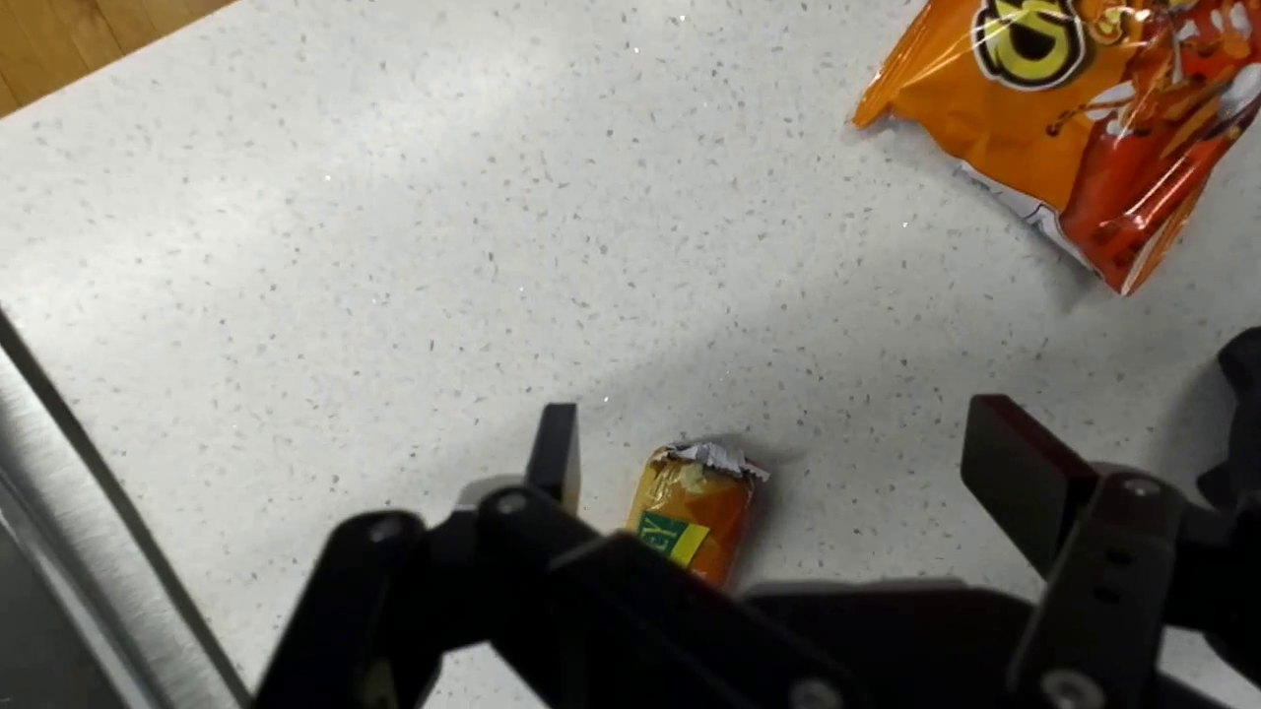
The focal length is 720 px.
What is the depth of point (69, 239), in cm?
26.3
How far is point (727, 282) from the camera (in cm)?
27.1
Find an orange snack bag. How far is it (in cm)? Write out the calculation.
Location: (690, 508)
Endpoints: (640, 484), (744, 525)
Apparent size = √((744 − 640)² + (525 − 484)²) = 112 px
Real size ≈ 4.0 cm
Depth = focal length × real size / apparent size = 720 × 4.0 / 112 = 25.7 cm
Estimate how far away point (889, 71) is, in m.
0.243
